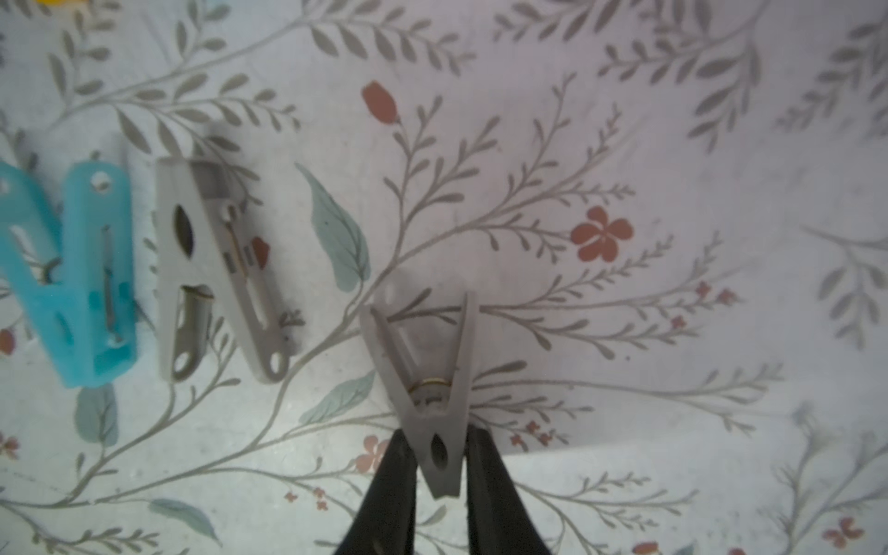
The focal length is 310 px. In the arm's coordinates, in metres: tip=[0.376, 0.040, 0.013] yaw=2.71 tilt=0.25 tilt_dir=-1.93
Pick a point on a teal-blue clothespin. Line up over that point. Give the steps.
Teal-blue clothespin: at (78, 303)
Going straight down, the gripper lands at: (442, 448)
Gap right in the picture ≈ -0.091 m
Gap up in the picture ≈ 0.045 m
Picture right, in the arm's axes = (cos(yaw), sin(yaw)) = (cos(2.71), sin(2.71)) = (-0.908, 0.418)
Picture up, in the arm's axes = (-sin(yaw), cos(yaw)) = (-0.418, -0.908)
Move = gap right * picture right + gap up * picture up = -0.091 * (-0.908, 0.418) + 0.045 * (-0.418, -0.908) = (0.064, -0.079) m
New position = tip + move = (0.376, 0.040) + (0.064, -0.079) = (0.440, -0.039) m
Length of the move = sqrt(0.064^2 + (-0.079)^2) = 0.102 m
Lined up before the move (within 0.02 m)? 0.102 >= 0.02, so no
